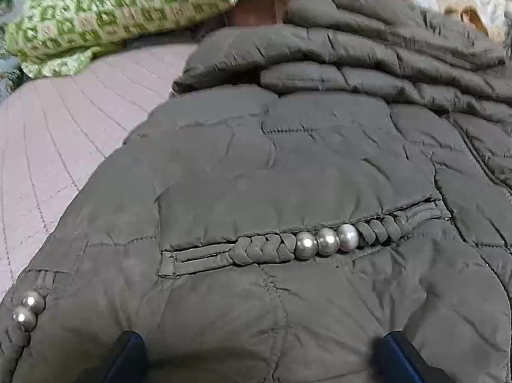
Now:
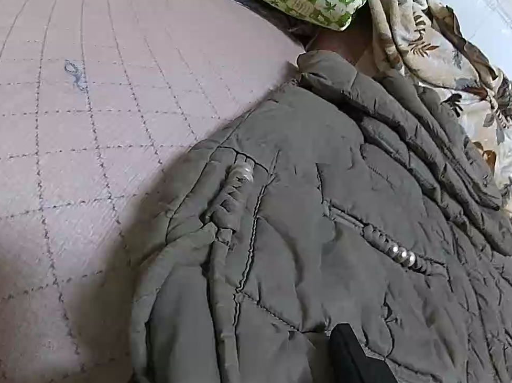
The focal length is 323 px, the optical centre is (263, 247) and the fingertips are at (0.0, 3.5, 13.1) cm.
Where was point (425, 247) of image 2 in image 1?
[382, 196]
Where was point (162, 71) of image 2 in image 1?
[35, 190]
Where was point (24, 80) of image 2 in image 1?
out of view
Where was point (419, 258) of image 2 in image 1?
[366, 225]
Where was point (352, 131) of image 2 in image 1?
[248, 100]
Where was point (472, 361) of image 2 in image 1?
out of view
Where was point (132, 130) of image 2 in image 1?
[0, 279]
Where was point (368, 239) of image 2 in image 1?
[246, 262]
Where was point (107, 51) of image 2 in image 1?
out of view
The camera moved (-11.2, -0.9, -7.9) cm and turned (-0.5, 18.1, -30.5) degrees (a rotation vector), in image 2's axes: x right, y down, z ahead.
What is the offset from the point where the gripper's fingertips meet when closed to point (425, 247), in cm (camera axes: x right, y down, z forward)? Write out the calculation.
Same point in image 1: (382, 196)
Lens distortion: too large to triangulate
Depth ≈ 23.6 cm
Right of the camera ≈ 13.0 cm
Down from the camera ≈ 0.1 cm
Offset = (right, down, depth) − fingertips = (13.0, 0.1, 23.6) − (0.0, 3.5, 13.1) = (13.0, -3.4, 10.5) cm
Between the fingers? no
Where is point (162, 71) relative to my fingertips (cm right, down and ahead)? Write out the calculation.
Same point in image 1: (35, 190)
Lens distortion: too large to triangulate
Depth ≈ 23.3 cm
Right of the camera ≈ -8.5 cm
Down from the camera ≈ -14.7 cm
Offset = (right, down, depth) − fingertips = (-8.5, -14.7, 23.3) − (0.0, 3.5, 13.1) = (-8.5, -18.2, 10.2) cm
Between the fingers? no
